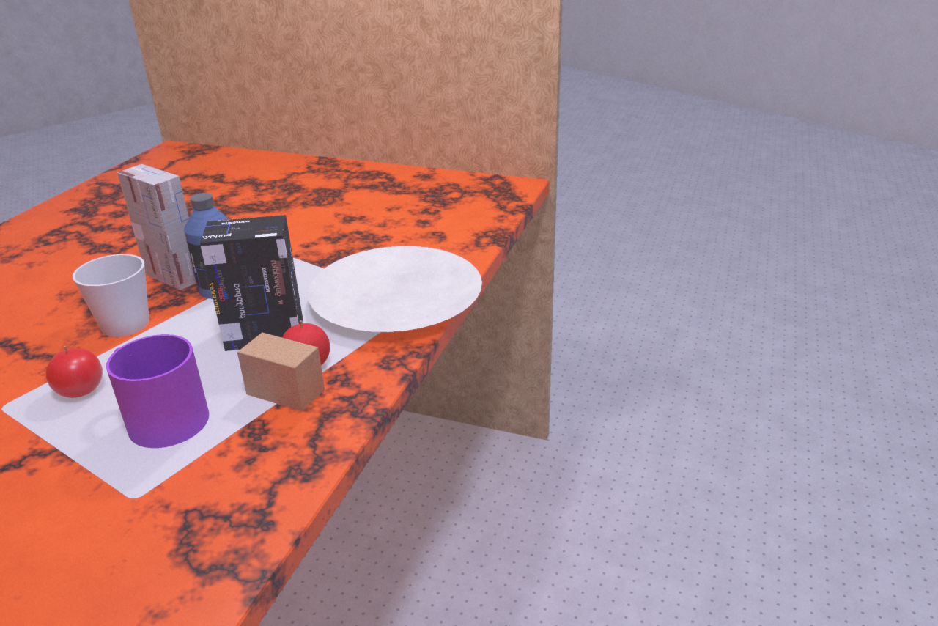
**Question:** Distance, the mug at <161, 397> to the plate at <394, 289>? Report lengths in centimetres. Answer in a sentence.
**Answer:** A string stretched from the mug at <161, 397> to the plate at <394, 289> would measure 40.0 centimetres.

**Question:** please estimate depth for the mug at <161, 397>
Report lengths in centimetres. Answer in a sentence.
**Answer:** The mug at <161, 397> appears at a camera distance of 83.0 centimetres.

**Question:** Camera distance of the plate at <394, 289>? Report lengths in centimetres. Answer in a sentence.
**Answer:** From the viewpoint of this photo, the plate at <394, 289> is 114.1 centimetres away.

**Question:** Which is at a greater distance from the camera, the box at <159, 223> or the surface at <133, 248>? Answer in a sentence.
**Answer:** Depth comparison of the box at <159, 223> and the surface at <133, 248>: the farther is the surface at <133, 248>.

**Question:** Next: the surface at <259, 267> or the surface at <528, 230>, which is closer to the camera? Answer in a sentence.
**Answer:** Checking the surface at <259, 267> against the surface at <528, 230>, the one with less depth is the surface at <259, 267>.

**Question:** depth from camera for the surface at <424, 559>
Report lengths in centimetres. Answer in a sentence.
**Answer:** The surface at <424, 559> appears at a camera distance of 153.8 centimetres.

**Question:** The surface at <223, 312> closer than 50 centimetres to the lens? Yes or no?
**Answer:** no

